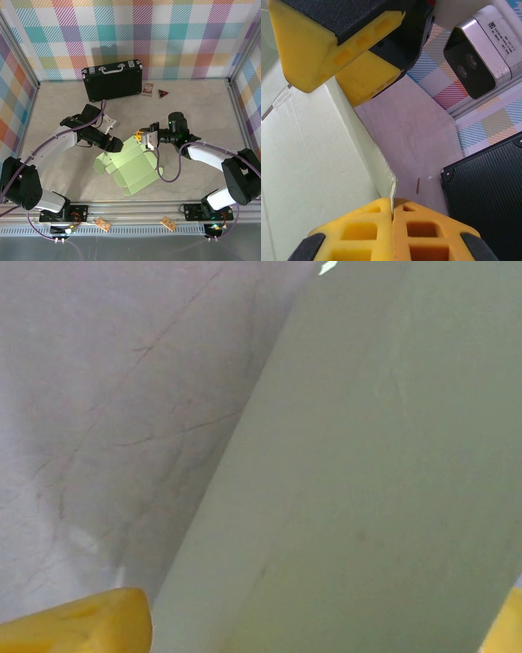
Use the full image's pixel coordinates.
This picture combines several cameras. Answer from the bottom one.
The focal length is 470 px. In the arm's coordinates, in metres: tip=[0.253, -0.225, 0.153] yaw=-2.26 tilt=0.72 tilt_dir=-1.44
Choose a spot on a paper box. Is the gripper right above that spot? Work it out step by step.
Paper box: at (412, 484)
Where the gripper would land: (314, 613)
Error right in the picture ≈ 0.007 m
Error up in the picture ≈ 0.026 m
Picture right, in the arm's axes = (cos(yaw), sin(yaw)) = (cos(-2.26), sin(-2.26)) = (-0.636, -0.772)
Picture up, in the arm's axes = (-sin(yaw), cos(yaw)) = (0.772, -0.636)
Move = error right * picture right + error up * picture up = 0.007 * (-0.636, -0.772) + 0.026 * (0.772, -0.636) = (0.016, -0.022) m
Goal = tip + move = (0.253, -0.225) + (0.016, -0.022) = (0.269, -0.247) m
Distance to move = sqrt(0.016^2 + (-0.022)^2) = 0.027 m
Lined up (within 0.02 m)? 0.027 >= 0.02, so no
